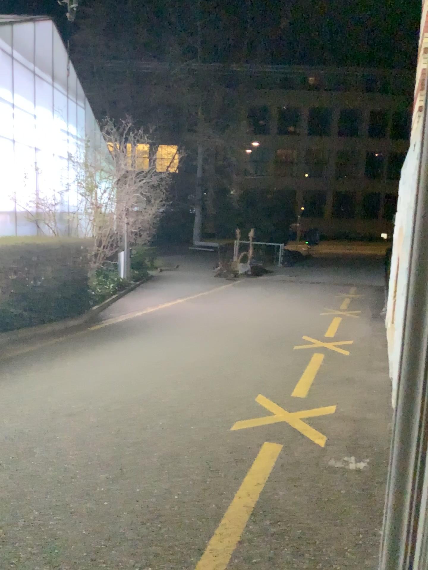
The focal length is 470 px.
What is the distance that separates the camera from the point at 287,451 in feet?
12.0

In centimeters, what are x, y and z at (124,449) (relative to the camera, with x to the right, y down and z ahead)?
(-68, 132, 365)

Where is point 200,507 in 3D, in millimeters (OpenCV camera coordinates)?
(-77, 1419, 2926)

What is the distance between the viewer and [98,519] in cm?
279

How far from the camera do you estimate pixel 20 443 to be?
12.2 feet

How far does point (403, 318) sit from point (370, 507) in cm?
254

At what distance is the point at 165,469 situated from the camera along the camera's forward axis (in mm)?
3369

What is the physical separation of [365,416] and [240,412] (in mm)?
1147

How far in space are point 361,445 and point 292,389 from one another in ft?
4.15

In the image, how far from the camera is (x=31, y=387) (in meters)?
4.95

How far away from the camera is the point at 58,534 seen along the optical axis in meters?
2.64

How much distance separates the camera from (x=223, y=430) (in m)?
4.07

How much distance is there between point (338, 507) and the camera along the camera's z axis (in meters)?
2.93

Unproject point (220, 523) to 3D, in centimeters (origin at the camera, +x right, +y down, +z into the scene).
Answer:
(4, 144, 278)

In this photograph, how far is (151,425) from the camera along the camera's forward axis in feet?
13.5
